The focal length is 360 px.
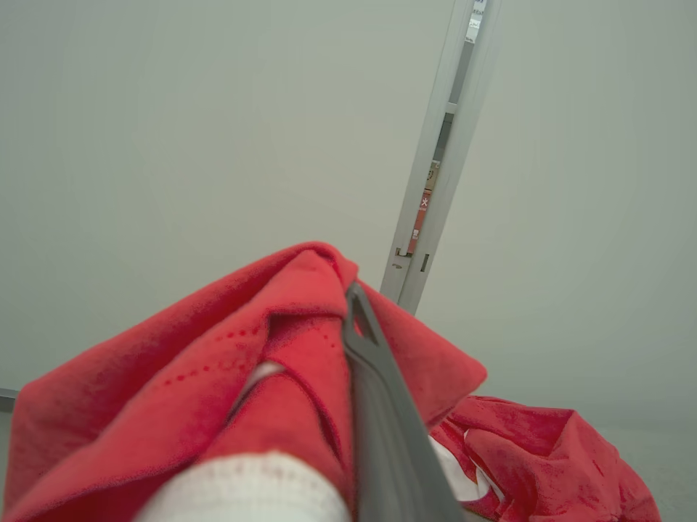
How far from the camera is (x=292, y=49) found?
54.7cm

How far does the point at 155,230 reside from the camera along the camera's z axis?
59.4 centimetres

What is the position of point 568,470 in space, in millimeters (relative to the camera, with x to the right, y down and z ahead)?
(169, 160, 267)

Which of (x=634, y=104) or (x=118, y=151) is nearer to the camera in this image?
(x=118, y=151)

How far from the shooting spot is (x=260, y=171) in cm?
59.3

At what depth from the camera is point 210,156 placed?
1.887ft

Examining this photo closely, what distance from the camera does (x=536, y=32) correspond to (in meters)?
0.582

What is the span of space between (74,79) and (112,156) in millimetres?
119

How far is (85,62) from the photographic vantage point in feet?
1.671

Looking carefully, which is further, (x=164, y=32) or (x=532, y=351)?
(x=532, y=351)

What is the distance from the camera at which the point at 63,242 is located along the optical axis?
57.7 centimetres

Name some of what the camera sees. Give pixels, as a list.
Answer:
- held garment (179, 392)

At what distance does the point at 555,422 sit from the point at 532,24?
0.576 meters

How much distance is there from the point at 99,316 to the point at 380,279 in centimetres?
53.5

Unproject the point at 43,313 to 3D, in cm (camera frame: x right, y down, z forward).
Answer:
(-57.0, 9.6, 60.3)

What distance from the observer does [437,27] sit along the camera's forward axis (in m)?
0.566

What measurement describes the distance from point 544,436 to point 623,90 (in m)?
0.597

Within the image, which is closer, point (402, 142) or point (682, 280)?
point (402, 142)
